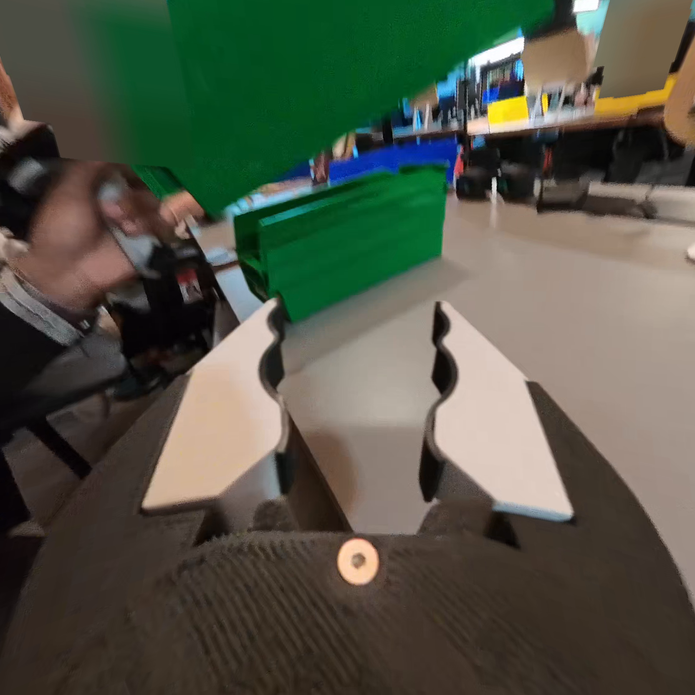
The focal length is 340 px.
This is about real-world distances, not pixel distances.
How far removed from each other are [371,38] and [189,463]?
0.24 metres

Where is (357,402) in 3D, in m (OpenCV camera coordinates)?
(0.009, 0.046, 0.292)

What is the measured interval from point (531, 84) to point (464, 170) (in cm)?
161.2

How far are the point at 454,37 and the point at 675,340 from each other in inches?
11.46

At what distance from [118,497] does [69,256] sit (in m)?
0.29

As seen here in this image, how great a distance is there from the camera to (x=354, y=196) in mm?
383

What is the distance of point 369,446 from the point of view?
25.3 cm

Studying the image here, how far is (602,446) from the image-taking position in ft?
0.70

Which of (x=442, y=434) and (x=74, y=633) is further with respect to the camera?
(x=442, y=434)

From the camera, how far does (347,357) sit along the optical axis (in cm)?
34.8

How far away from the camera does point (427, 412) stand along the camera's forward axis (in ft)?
0.88

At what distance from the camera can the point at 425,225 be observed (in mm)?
462

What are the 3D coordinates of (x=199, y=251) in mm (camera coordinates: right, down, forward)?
(-395, -259, 905)

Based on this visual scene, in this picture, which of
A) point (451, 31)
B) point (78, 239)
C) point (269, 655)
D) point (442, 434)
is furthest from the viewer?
point (78, 239)

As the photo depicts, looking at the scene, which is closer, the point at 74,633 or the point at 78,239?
the point at 74,633

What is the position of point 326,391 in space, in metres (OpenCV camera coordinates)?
(-0.019, 0.039, 0.312)

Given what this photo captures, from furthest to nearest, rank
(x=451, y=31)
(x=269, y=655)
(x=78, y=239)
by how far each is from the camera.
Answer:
(x=78, y=239) → (x=451, y=31) → (x=269, y=655)

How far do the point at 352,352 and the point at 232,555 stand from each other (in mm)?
302

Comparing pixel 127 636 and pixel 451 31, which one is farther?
pixel 451 31

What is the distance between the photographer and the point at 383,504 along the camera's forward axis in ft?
0.70

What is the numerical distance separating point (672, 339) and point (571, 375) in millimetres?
98

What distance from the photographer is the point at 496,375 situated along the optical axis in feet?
0.29

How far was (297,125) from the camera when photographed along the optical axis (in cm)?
20.6
